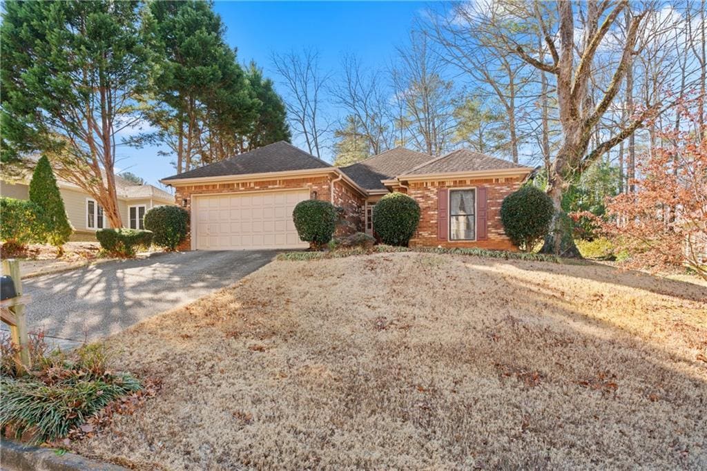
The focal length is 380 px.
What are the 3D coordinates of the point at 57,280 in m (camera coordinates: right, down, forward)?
(-5.94, 0.89, 7.61)

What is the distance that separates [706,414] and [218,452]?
3.80 metres

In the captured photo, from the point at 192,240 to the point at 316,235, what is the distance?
4465mm

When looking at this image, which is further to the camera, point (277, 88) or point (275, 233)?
point (277, 88)

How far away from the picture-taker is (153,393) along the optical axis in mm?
3080

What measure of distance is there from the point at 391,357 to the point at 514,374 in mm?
1188

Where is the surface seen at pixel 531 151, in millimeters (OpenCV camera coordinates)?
(7029, -3317, 14992)

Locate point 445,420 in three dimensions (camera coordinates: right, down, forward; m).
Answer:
(0.69, 1.39, 2.85)

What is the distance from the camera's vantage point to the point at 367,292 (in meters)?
6.08

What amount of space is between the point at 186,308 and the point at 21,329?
2.44 metres

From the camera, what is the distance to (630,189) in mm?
16156

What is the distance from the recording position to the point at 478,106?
720 inches

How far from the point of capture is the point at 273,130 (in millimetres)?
20938

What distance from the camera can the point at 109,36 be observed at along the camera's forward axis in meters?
12.4

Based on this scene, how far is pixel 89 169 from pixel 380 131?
1537cm

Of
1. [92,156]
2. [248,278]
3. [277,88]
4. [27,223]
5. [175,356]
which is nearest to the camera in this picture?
[175,356]

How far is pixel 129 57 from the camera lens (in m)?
12.8

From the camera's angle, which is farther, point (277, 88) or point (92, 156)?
point (277, 88)

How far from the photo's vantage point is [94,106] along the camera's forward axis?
13008 mm

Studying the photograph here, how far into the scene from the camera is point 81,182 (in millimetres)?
13844

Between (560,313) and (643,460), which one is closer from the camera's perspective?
(643,460)

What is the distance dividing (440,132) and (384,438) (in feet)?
66.7

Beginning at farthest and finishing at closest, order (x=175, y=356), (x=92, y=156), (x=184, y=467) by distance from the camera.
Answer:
1. (x=92, y=156)
2. (x=175, y=356)
3. (x=184, y=467)
